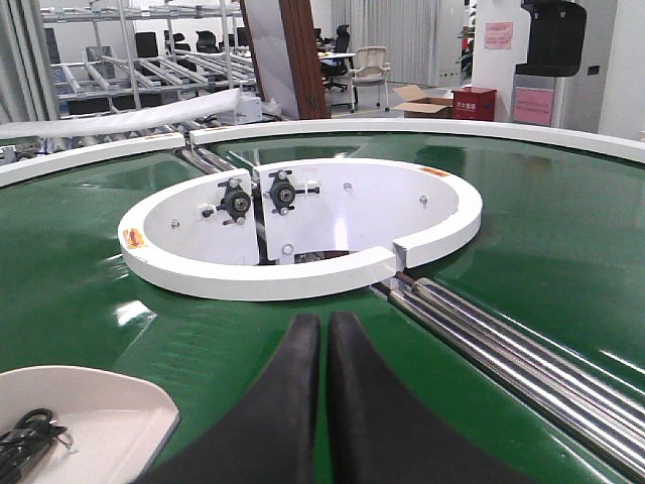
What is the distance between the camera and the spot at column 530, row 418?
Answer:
Around 44.3 cm.
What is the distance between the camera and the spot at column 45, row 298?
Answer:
Around 68.9 cm.
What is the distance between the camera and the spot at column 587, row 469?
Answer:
Around 39.2 cm.
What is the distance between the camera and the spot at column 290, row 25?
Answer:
Around 197.4 cm.
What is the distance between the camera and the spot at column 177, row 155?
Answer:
Around 146.2 cm.
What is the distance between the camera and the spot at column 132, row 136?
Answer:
Around 196.3 cm.
